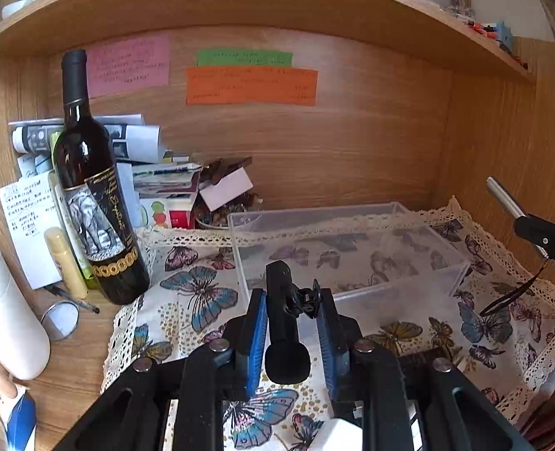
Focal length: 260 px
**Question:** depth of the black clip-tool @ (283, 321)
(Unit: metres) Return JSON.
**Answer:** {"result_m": 0.109}

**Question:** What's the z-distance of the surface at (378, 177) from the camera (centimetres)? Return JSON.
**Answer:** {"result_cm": 48.4}

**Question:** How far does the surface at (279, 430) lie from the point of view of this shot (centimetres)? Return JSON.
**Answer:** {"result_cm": 15.5}

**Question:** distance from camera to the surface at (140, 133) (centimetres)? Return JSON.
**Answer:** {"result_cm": 24.4}

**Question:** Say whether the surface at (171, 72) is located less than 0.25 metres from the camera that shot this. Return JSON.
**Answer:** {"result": false}

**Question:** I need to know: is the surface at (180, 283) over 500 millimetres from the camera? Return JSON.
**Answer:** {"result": false}

